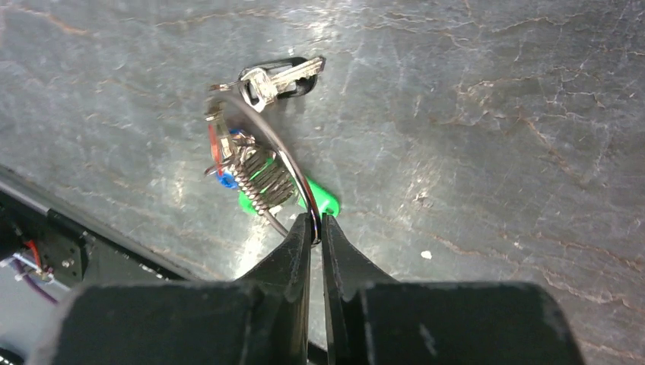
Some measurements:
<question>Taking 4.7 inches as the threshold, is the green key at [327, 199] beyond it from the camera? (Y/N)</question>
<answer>Y</answer>
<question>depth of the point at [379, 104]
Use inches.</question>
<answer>In this image, the depth of the point at [379, 104] is roughly 7.4 inches.</answer>
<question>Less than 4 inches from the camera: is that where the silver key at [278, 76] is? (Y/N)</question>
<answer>N</answer>
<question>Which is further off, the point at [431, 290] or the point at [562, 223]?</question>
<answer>Of the point at [431, 290] and the point at [562, 223], the one sitting further away is the point at [562, 223].</answer>
